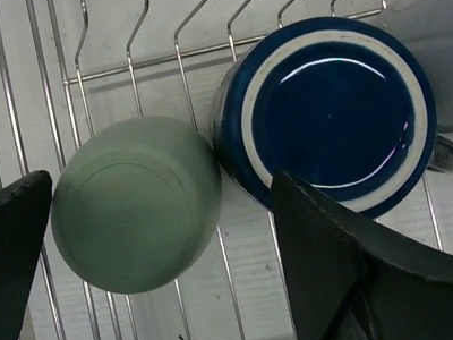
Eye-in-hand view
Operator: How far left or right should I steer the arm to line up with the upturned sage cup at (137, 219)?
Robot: Left 0.6 cm.
